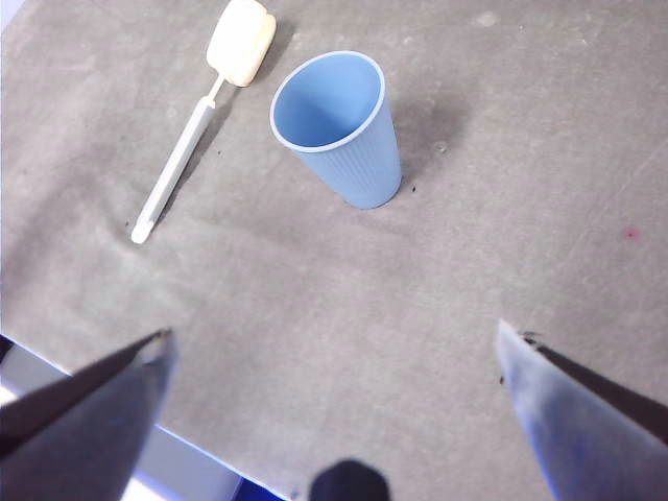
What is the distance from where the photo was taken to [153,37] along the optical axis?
59.7 centimetres

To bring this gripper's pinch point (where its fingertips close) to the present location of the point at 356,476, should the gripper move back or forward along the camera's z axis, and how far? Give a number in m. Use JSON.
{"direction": "forward", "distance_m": 0.189}

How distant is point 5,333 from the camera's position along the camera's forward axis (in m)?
0.486

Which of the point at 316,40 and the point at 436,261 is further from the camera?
the point at 316,40

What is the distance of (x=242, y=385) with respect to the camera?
37.6 centimetres

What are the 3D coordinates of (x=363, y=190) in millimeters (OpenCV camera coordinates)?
(17, -45, 364)

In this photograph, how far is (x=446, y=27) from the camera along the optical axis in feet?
1.470

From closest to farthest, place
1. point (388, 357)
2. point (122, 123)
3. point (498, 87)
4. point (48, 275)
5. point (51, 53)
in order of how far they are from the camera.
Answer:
point (388, 357) < point (498, 87) < point (48, 275) < point (122, 123) < point (51, 53)

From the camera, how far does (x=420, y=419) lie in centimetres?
8.4

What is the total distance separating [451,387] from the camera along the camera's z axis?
12.76 inches

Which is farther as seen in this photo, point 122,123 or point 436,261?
point 122,123

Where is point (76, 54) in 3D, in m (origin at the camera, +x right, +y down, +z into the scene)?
(-0.360, -0.264, 0.640)

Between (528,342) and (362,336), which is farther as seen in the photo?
(362,336)

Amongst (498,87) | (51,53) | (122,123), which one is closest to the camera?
(498,87)

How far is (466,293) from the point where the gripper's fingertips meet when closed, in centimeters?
23.0

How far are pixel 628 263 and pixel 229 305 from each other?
1.008ft

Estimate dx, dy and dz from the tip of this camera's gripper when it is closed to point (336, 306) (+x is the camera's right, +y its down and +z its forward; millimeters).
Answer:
(-4, 20, 242)

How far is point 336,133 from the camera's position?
1.283ft

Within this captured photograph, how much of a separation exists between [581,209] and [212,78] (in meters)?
0.404

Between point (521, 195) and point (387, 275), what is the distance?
11.8 cm

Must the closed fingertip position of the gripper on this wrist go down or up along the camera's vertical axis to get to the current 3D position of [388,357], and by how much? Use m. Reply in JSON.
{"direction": "down", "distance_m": 0.054}

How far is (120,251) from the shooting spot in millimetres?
477

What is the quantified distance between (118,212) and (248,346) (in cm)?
22.7

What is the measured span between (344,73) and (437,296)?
0.177 m

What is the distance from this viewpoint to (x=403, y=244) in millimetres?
377

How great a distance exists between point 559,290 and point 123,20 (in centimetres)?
63.7

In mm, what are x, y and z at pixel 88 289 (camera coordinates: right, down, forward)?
(-253, 40, 471)
